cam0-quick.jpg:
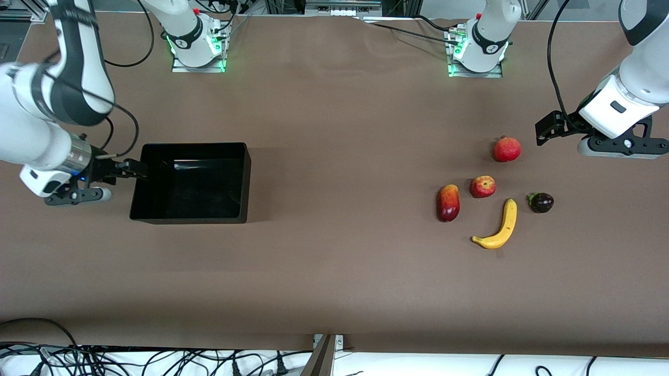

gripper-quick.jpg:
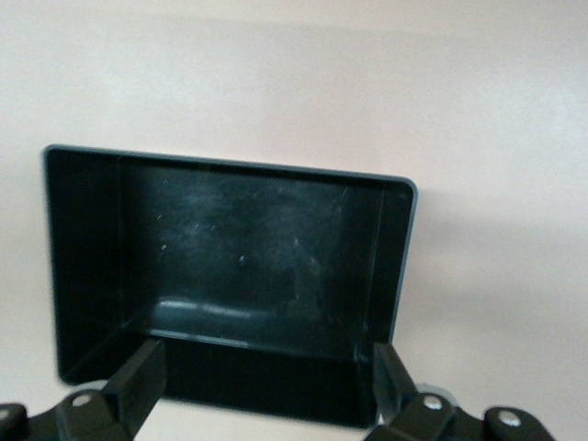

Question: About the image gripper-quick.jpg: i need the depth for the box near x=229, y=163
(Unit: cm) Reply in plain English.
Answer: 33.6 cm.

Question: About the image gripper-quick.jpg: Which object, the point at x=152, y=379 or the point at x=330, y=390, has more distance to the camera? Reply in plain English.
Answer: The point at x=330, y=390 lies farther out.

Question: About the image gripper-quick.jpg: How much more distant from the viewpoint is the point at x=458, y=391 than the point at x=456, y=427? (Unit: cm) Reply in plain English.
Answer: Around 32.3 cm, I think.

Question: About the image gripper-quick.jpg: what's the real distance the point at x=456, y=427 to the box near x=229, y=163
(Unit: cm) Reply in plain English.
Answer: Around 28.5 cm.

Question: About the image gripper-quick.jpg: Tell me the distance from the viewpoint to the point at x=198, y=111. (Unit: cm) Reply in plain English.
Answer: The point at x=198, y=111 sits about 38.6 cm away.

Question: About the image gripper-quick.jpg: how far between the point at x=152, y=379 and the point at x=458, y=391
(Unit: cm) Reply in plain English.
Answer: Best guess: 40.4 cm.

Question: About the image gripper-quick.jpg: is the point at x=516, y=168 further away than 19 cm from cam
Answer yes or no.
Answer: Yes

